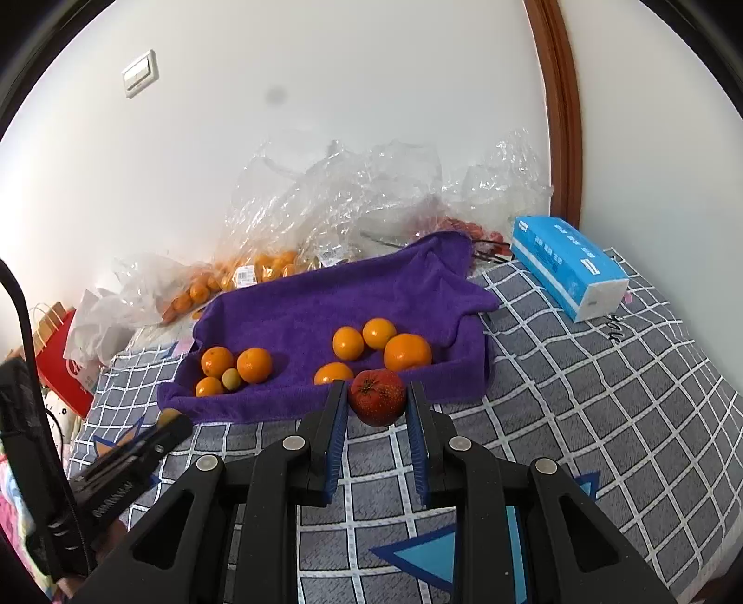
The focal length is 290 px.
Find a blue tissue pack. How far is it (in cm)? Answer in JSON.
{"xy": [581, 278], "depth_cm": 23.5}
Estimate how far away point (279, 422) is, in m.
0.250
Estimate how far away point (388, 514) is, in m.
0.170
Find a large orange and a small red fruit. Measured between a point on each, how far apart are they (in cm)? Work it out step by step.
Large orange: at (406, 351), depth ≈ 24.3 cm
Small red fruit: at (377, 390), depth ≈ 11.0 cm
Gap across the image ≈ 2.5 cm
Depth gap = 24.3 - 11.0 = 13.3 cm
Straight-line distance = sqrt(gap across the image^2 + depth gap^2) = sqrt(2.5^2 + 13.3^2) = 13.5 cm
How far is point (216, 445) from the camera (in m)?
0.236
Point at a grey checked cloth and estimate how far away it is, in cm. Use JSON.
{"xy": [617, 382], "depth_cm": 19.2}
